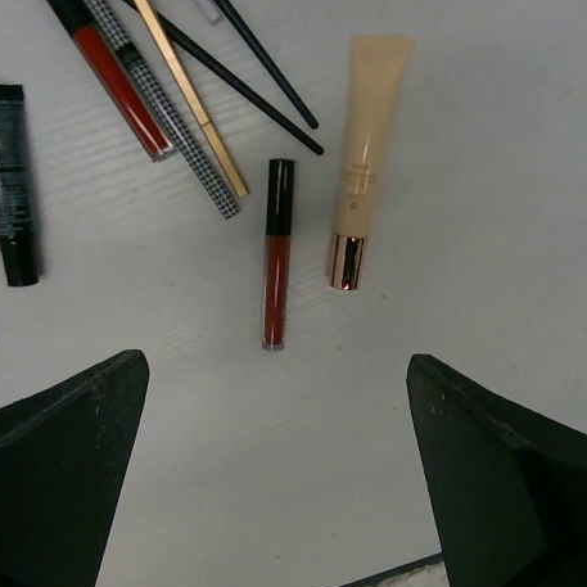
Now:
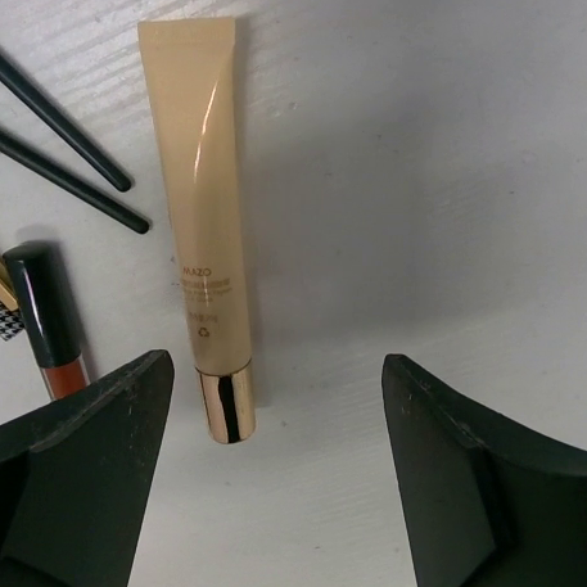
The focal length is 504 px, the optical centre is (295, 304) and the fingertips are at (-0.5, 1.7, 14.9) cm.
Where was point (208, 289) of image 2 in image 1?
[366, 178]
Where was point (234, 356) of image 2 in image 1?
[364, 229]
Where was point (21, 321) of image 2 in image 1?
[238, 207]
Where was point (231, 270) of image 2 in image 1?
[376, 170]
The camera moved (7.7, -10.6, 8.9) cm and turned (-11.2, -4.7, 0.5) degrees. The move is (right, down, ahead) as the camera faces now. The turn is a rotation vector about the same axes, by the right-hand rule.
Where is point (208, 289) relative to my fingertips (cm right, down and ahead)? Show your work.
Same point in image 1: (366, 178)
Lens distortion: small
Without the rotation = (366, 178) rotated by (11.2, 4.7, -0.5) degrees = (414, 62)
Disparity in y = 62 - 289 = -227 px
Pixels from centre = 62 - 304 = -242 px
Depth = (focal length * move down - pixels from centre * move ahead) / disparity = (504 * (-10.6) - (-242) * 8.9) / (-227) = (-5342.4 - (-2153.8)) / (-227) = -3188.6 / (-227) = 14.0 cm
Right of the camera = (x - centre x) * depth / focal length = (208 - 295) * 14.0 / 504 = -2.4 cm
Down from the camera = (y - centre y) * depth / focal length = (289 - 304) * 14.0 / 504 = -0.4 cm
Offset = (right, down, depth) - fingertips = (-2.4, -0.4, 14.0) - (-0.5, 1.7, 14.9) = (-1.9, -2.1, -0.9) cm
Is that point where the fingertips would close? no
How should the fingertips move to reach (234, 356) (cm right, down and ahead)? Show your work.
Same point in image 1: (364, 229)
Lens distortion: small
Without the rotation = (364, 229) rotated by (11.2, 4.7, -0.5) degrees = (410, 121)
Disparity in y = 121 - 356 = -235 px
Pixels from centre = 121 - 304 = -183 px
Depth = (focal length * move down - pixels from centre * move ahead) / disparity = (504 * (-10.6) - (-183) * 8.9) / (-235) = (-5342.4 - (-1628.7)) / (-235) = -3713.7 / (-235) = 15.8 cm
Right of the camera = (x - centre x) * depth / focal length = (234 - 295) * 15.8 / 504 = -1.9 cm
Down from the camera = (y - centre y) * depth / focal length = (356 - 304) * 15.8 / 504 = 1.6 cm
Offset = (right, down, depth) - fingertips = (-1.9, 1.6, 15.8) - (-0.5, 1.7, 14.9) = (-1.4, -0.1, 0.9) cm
Is that point where the fingertips would close? maybe
